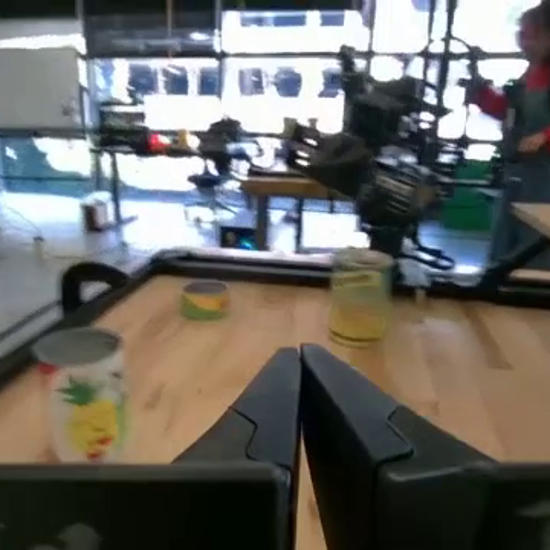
L/R of the pineapple can seen at x=78, y=352 w.r.t. gripper ... Left.
fingertip approach distance the pineapple can seen at x=78, y=352 ... 236 millimeters.
